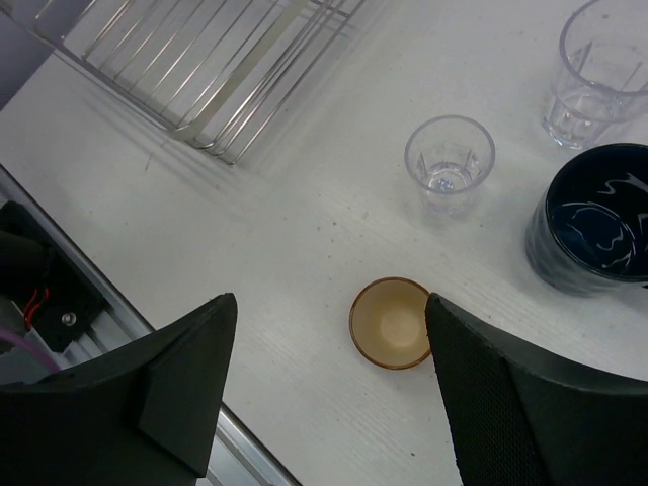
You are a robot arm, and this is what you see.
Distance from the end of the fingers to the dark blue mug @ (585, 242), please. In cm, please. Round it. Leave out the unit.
25
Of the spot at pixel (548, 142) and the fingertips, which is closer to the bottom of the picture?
the fingertips
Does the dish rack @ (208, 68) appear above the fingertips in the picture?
yes
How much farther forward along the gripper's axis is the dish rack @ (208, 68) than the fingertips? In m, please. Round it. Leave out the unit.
0.37
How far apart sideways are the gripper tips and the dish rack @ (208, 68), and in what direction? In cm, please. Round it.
left by 14
